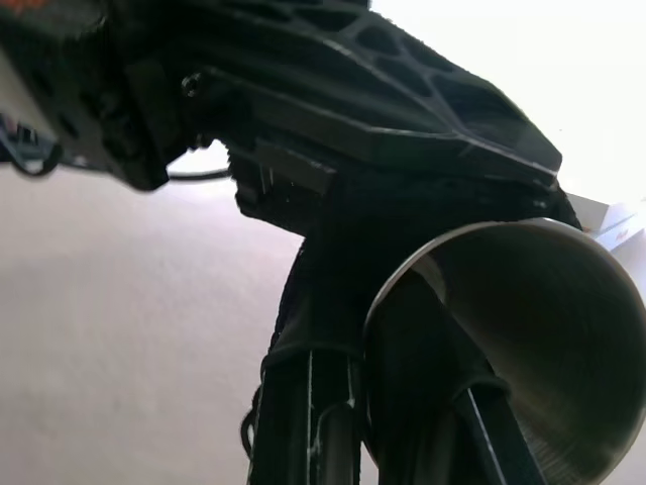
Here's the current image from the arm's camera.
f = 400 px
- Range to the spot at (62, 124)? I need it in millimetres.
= 92
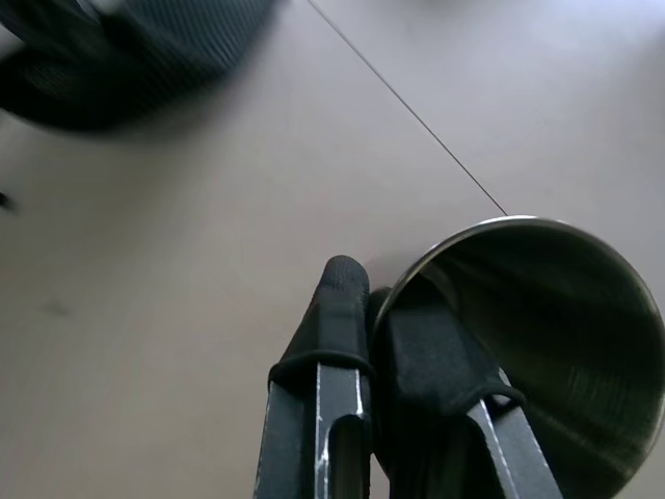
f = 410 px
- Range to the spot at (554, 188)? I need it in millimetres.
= 223
